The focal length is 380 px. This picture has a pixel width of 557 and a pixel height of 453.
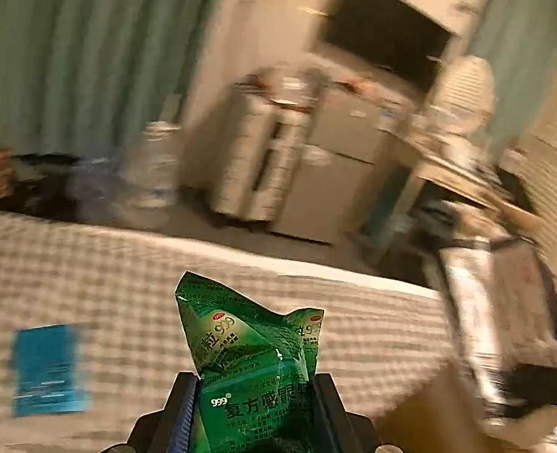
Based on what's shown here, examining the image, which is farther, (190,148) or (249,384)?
(190,148)

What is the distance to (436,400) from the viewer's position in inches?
11.97

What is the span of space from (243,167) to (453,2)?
61.29 inches

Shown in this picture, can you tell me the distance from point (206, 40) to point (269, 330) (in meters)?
1.826

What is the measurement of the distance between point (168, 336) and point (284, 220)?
152.3cm

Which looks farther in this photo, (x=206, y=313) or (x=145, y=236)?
(x=145, y=236)

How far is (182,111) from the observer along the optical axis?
178.5 cm

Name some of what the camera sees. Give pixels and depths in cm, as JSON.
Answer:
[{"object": "flat blue packet", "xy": [46, 378], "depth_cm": 27.4}]

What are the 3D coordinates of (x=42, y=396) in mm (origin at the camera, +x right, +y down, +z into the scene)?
(-209, 143, 257)

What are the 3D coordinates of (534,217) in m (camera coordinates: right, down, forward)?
(1.552, -0.114, 1.892)

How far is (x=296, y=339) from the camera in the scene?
0.419ft

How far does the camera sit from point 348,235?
2.120m

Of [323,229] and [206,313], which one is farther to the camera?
[323,229]

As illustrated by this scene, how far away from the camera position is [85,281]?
0.396 meters

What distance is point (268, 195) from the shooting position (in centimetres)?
178.6

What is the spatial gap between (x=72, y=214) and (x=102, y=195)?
0.530 ft

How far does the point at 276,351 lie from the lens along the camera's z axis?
118 mm

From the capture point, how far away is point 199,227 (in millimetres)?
1727
